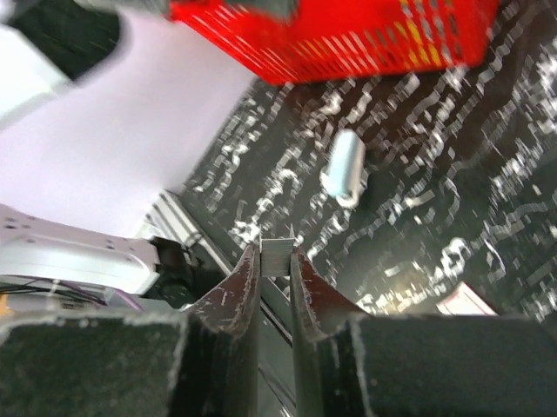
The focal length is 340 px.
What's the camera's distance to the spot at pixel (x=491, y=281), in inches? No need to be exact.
14 inches
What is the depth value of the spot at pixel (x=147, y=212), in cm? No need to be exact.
80 centimetres
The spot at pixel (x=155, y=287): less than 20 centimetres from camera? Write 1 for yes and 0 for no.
0
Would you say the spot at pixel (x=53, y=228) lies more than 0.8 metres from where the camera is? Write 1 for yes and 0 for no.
0
